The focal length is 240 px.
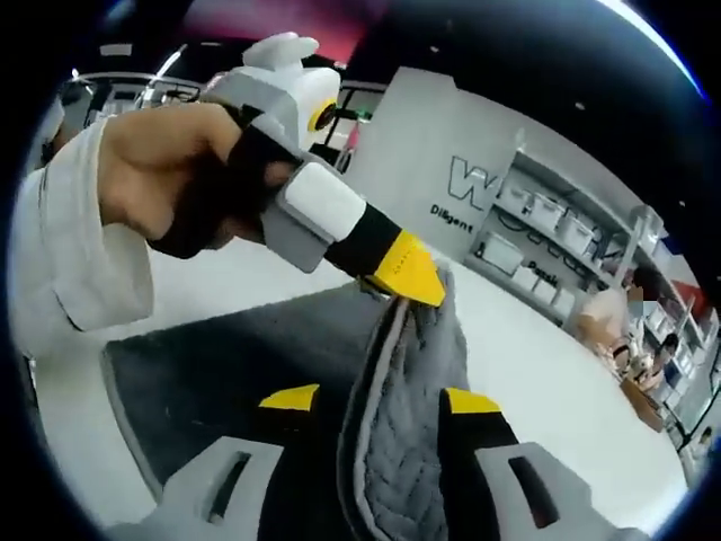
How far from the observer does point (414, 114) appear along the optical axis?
259.4 cm

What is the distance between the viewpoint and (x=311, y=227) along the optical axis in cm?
9.2

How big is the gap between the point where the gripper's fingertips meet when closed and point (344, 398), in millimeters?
67

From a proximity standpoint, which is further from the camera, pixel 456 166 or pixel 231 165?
pixel 456 166

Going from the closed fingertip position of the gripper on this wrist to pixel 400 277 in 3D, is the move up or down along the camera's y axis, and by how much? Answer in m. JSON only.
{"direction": "up", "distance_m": 0.056}

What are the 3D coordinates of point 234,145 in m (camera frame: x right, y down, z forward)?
(-0.060, -0.058, 0.079)

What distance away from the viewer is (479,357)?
0.325m

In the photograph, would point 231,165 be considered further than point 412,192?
No

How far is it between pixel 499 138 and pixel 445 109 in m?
0.797

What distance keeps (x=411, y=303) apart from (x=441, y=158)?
3.101 metres

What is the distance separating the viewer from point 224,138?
0.250 feet

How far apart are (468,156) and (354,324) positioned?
3.059 meters

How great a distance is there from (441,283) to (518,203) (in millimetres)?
2522

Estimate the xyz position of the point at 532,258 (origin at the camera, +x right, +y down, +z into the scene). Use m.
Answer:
(2.024, -0.271, 2.531)

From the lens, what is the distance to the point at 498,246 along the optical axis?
2259 mm

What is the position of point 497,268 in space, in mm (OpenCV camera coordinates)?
(1291, -116, 2231)

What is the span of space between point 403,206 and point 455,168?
0.852m

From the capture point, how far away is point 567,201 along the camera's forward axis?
214.5 centimetres

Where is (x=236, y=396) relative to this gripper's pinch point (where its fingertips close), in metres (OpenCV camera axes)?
(-0.103, 0.023, 0.000)

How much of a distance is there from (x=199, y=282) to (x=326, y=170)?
0.222 m

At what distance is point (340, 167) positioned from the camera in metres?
2.835

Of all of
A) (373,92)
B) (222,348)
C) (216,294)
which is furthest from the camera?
(373,92)

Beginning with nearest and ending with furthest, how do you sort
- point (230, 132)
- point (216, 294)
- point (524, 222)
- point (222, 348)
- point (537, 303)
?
point (230, 132) < point (222, 348) < point (216, 294) < point (537, 303) < point (524, 222)

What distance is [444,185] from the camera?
108.28 inches

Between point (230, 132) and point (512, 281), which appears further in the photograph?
point (512, 281)

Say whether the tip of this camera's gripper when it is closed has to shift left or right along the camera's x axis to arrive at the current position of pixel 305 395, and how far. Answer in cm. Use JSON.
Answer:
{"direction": "left", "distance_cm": 4.0}

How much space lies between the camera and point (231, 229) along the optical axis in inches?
4.81
